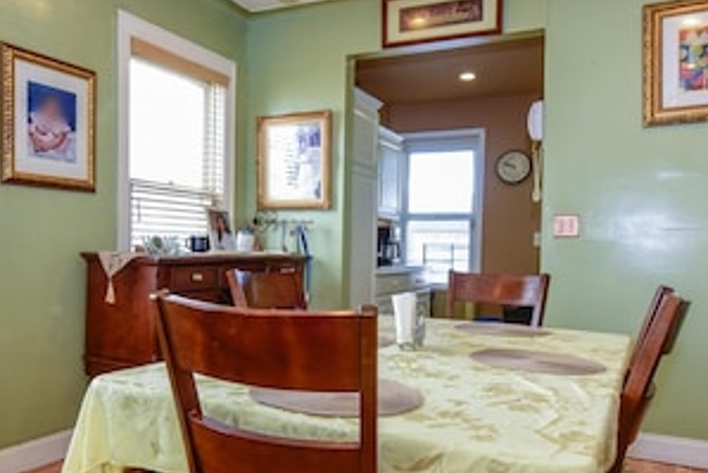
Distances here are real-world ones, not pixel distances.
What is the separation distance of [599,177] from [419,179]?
10.7 ft

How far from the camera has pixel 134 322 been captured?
2867 millimetres

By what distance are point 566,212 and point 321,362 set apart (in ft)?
9.29

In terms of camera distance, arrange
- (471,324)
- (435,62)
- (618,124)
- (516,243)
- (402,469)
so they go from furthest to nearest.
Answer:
(516,243) > (435,62) > (618,124) > (471,324) > (402,469)

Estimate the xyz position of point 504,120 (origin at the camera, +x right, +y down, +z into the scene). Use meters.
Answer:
(1.34, -1.02, 6.32)

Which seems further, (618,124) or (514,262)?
(514,262)

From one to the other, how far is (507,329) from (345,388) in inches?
57.0

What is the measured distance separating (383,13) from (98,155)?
1.82 m

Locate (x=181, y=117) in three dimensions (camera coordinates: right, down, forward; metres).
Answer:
(-0.98, -0.65, 3.74)

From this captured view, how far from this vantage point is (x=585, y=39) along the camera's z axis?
3.53 meters

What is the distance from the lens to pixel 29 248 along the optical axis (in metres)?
2.76

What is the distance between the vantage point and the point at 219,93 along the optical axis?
403 cm

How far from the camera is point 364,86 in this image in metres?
5.88

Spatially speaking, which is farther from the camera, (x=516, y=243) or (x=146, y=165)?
(x=516, y=243)

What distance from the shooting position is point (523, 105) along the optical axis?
630 cm

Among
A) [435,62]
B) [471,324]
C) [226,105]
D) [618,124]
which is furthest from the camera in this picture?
[435,62]

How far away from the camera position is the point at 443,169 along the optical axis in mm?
6561

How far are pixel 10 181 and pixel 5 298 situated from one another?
49 centimetres

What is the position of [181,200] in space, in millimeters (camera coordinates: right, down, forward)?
(-985, -185, 3692)

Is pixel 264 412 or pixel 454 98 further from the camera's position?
pixel 454 98

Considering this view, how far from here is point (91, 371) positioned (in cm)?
299

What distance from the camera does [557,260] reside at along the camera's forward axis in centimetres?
351

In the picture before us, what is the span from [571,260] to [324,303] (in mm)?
1418
